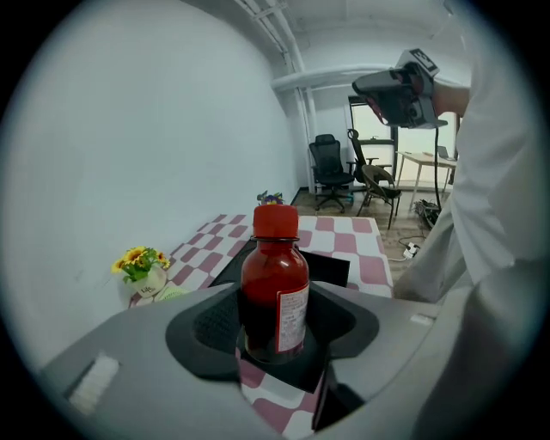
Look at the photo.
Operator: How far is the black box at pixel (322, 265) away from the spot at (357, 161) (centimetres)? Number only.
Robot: 221
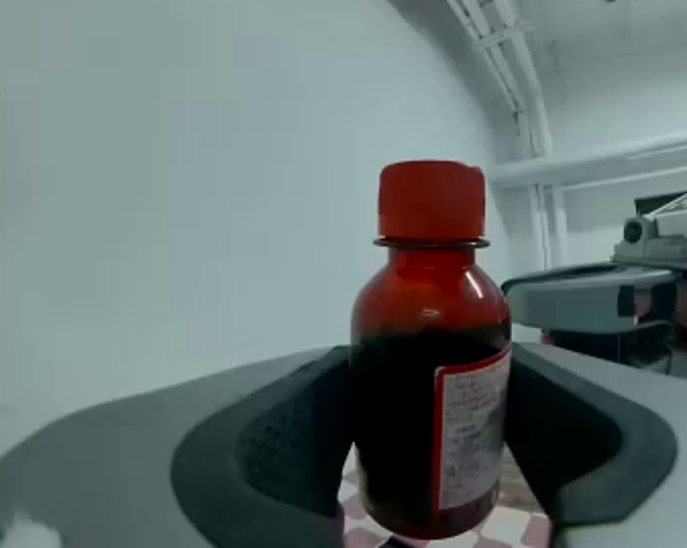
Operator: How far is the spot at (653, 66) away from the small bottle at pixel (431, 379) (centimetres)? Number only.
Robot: 360
